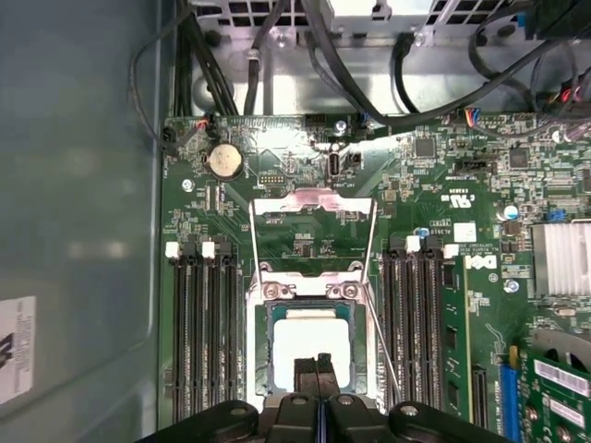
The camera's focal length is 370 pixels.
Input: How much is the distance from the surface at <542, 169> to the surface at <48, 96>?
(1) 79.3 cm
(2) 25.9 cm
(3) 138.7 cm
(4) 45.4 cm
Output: 2
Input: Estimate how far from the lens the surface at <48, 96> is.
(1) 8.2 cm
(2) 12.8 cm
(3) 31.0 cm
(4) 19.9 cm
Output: 2
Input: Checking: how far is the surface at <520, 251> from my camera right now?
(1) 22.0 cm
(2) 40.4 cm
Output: 1
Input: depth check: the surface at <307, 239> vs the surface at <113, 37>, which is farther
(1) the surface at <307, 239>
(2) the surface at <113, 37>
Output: 1
